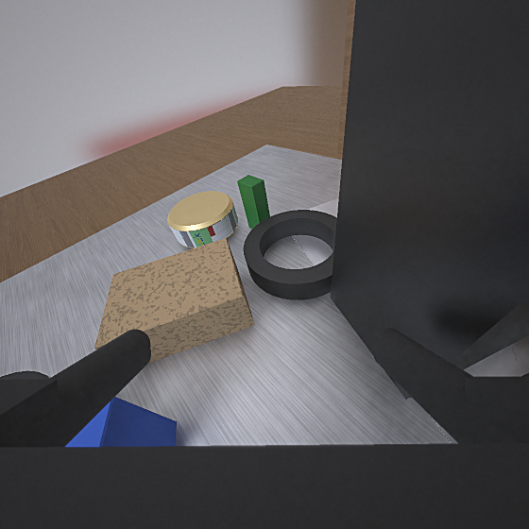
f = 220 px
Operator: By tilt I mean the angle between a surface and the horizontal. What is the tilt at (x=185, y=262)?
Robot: roughly 0°
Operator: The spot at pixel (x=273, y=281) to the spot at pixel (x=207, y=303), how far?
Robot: roughly 60 mm
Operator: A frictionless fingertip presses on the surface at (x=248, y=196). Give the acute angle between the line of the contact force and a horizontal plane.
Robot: roughly 1°
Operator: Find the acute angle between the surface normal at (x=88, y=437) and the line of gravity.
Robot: roughly 0°
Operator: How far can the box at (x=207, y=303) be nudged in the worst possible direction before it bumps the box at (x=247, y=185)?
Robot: roughly 59 mm
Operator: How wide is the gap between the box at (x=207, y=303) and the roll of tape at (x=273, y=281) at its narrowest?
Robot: roughly 11 mm
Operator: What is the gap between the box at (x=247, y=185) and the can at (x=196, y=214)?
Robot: roughly 15 mm
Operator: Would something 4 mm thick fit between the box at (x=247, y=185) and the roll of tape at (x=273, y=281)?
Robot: yep
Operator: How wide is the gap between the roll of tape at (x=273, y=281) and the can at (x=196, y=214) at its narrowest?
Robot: roughly 39 mm
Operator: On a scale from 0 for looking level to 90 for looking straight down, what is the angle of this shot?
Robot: roughly 46°
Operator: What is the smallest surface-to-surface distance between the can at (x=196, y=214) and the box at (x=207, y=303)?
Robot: roughly 49 mm
